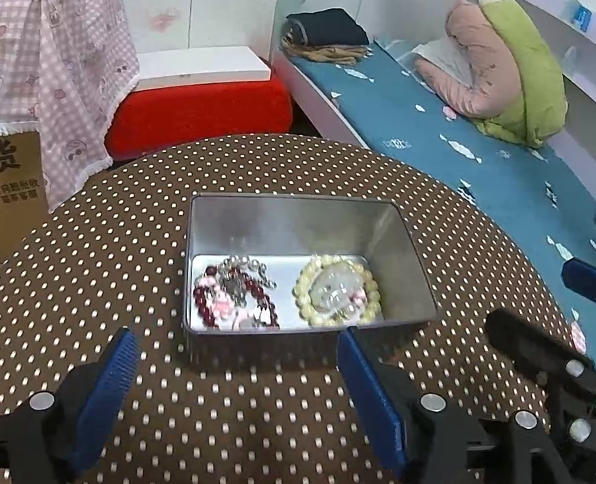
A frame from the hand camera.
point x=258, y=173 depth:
343 mm
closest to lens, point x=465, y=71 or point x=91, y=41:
point x=91, y=41
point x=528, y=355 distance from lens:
104 mm
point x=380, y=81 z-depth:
1314 mm
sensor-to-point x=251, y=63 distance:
1293 mm
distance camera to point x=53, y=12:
485 mm
